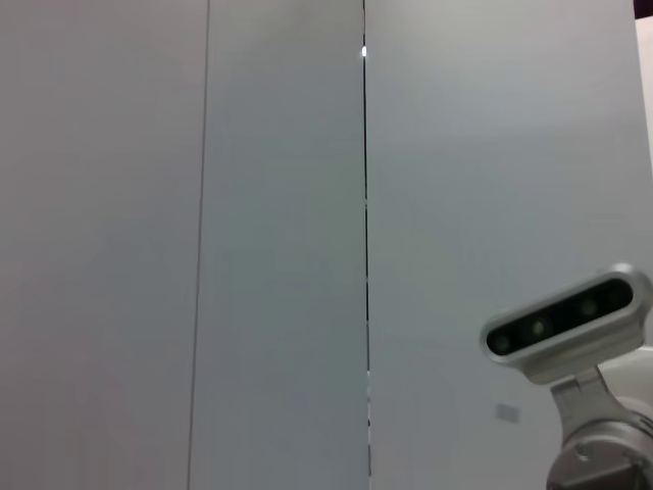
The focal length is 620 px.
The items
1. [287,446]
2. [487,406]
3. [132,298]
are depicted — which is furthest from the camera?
[487,406]

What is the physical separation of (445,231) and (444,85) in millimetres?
221

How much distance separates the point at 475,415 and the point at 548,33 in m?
0.538

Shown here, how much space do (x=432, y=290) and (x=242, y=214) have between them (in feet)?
1.147

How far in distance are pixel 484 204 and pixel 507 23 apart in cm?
26.4

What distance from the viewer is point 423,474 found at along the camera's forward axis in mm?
863

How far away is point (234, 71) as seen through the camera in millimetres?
688

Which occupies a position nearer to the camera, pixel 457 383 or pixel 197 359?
pixel 197 359

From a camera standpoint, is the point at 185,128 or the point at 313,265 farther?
the point at 313,265

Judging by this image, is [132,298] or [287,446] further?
[287,446]

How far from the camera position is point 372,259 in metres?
0.952

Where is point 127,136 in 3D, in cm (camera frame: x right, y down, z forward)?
(-16.6, -9.6, 53.7)

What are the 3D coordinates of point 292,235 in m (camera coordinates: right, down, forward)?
(-0.034, -0.015, 0.761)

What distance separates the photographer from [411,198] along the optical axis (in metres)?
0.936

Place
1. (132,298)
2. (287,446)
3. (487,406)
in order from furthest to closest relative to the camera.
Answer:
(487,406), (287,446), (132,298)

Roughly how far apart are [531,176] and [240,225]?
428 mm

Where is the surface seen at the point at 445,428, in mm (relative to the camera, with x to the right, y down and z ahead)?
(173, 249, 861)

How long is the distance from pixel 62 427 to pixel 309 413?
366mm

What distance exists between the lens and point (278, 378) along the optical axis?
2.309ft

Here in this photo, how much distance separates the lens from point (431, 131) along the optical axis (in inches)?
36.83

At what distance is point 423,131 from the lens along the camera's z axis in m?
0.941

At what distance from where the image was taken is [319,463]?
771 millimetres

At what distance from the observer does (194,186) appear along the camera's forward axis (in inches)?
23.92
